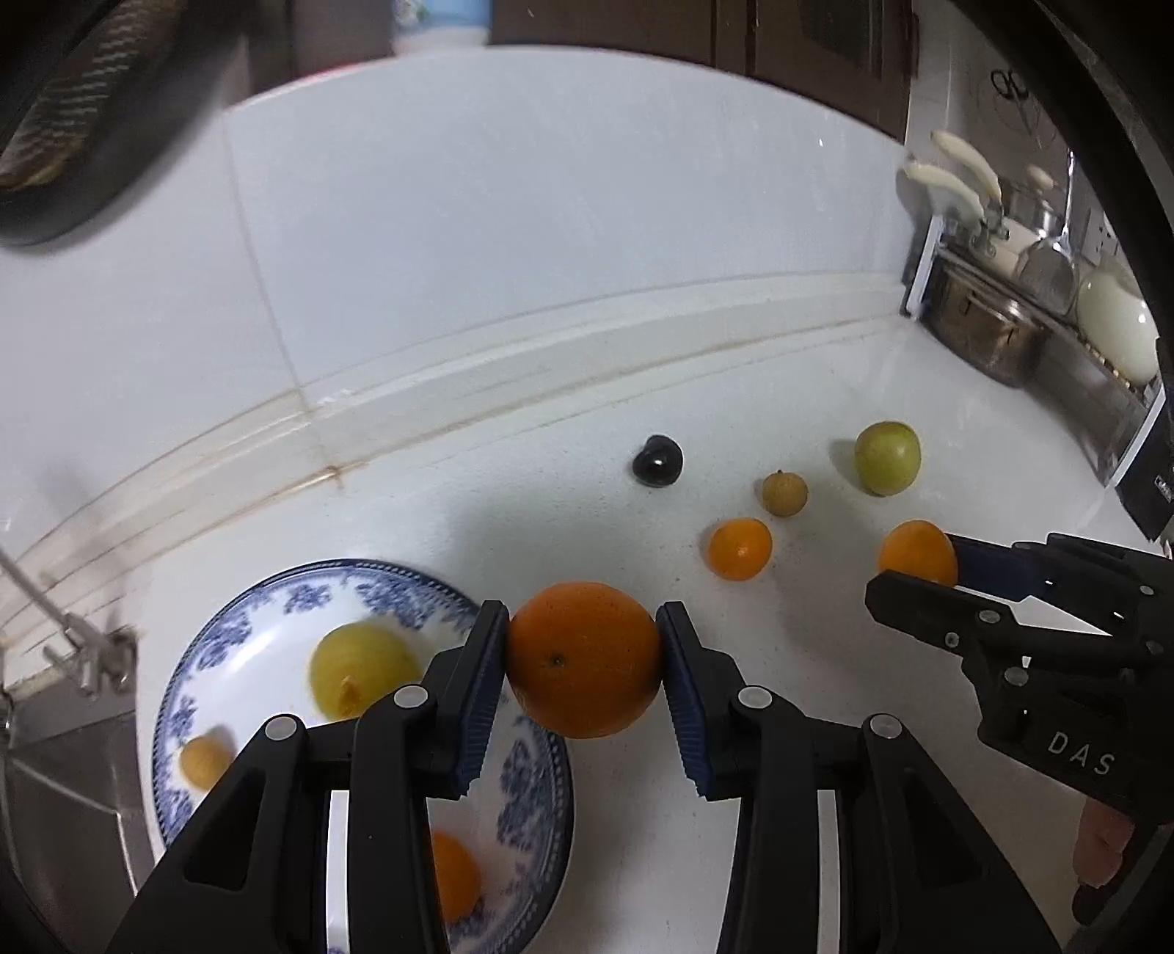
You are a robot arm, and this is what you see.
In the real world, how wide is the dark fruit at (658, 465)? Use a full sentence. The dark fruit at (658, 465) is roughly 0.027m across.
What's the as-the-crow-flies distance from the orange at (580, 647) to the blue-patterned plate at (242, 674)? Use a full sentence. The segment joining the orange at (580, 647) and the blue-patterned plate at (242, 674) has a length of 0.194m.
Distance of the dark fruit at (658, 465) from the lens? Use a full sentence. Looking through the camera, the dark fruit at (658, 465) is about 0.246m away.
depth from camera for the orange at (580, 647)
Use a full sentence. From the look of it, the orange at (580, 647) is 0.098m from the camera.
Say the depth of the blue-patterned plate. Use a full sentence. From where the picture was taken, the blue-patterned plate is about 0.168m away.
